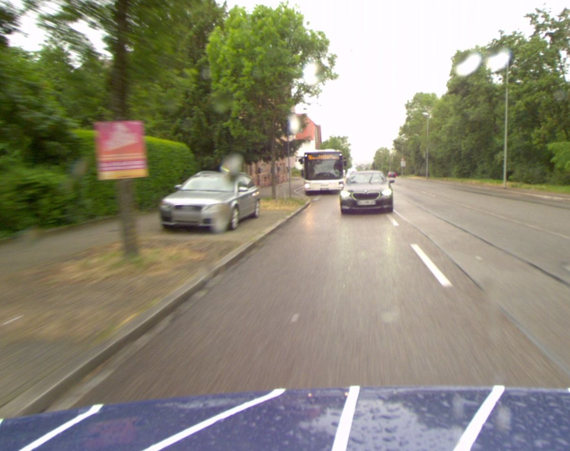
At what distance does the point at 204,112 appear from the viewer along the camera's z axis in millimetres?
19730

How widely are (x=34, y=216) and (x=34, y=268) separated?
134 inches

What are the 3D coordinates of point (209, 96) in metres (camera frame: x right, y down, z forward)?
(-3.16, -5.74, 19.10)

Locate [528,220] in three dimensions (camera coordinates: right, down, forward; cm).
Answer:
(762, -11, 1230)

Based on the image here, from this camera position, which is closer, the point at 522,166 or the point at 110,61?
the point at 110,61

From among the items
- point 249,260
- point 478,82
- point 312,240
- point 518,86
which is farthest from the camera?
point 478,82

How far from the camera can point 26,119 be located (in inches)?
476

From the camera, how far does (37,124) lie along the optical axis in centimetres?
1054

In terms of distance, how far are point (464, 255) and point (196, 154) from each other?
1552cm

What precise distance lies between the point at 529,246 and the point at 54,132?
11058 mm

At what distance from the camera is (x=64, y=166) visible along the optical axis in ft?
37.5

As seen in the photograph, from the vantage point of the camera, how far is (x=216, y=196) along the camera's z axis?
36.9ft

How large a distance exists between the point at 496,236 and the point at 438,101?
70358 mm

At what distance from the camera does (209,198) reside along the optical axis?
10.6m

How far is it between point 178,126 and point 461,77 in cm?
3323

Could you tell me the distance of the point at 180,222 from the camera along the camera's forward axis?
10154 millimetres

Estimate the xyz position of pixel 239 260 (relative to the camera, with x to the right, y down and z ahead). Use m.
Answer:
(-0.74, 0.59, 8.23)

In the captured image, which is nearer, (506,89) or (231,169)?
(231,169)

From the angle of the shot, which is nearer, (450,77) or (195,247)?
(195,247)

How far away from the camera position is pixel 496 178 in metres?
43.2

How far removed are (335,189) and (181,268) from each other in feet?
66.0

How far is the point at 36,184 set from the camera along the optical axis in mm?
10031

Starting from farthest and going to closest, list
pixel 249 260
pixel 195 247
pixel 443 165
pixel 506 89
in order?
pixel 443 165, pixel 506 89, pixel 195 247, pixel 249 260
